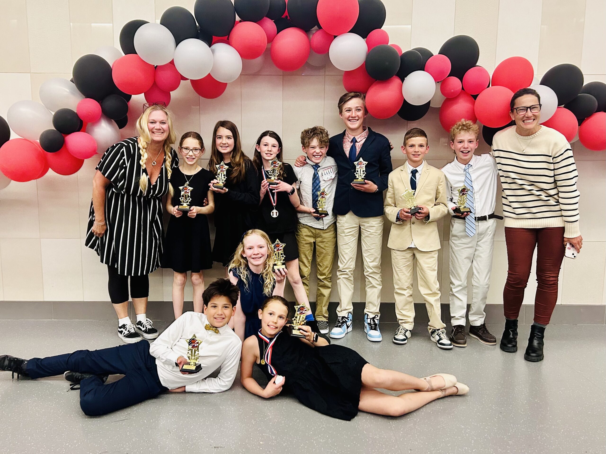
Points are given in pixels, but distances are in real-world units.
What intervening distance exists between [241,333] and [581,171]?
3.29 m

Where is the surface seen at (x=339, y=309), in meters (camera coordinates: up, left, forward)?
(-0.71, -0.32, 3.48)

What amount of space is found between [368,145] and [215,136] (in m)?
1.24

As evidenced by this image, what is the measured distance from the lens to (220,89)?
3.38 m

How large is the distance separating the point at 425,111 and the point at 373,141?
0.55m

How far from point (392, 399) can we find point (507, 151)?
2.00 meters

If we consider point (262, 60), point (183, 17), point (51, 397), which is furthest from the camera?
point (262, 60)

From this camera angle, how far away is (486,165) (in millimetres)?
3221

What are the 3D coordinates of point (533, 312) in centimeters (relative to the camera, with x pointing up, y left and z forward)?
(-77, -207, 364)

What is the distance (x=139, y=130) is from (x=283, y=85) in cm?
130

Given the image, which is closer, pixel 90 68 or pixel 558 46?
pixel 90 68

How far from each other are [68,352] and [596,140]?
14.5 ft

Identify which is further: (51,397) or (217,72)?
(217,72)

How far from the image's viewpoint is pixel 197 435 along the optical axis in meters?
2.12

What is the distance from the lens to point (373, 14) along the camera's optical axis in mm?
3078

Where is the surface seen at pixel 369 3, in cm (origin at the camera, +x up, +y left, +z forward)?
(168, -50, 305)

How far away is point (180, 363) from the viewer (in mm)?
2371

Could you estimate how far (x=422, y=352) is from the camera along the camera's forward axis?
3.10 meters

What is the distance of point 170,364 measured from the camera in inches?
96.2

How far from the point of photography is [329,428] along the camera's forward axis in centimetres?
218

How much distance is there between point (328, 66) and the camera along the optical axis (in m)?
3.57

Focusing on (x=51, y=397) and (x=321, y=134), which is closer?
(x=51, y=397)

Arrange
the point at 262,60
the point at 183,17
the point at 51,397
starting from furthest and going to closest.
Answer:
1. the point at 262,60
2. the point at 183,17
3. the point at 51,397
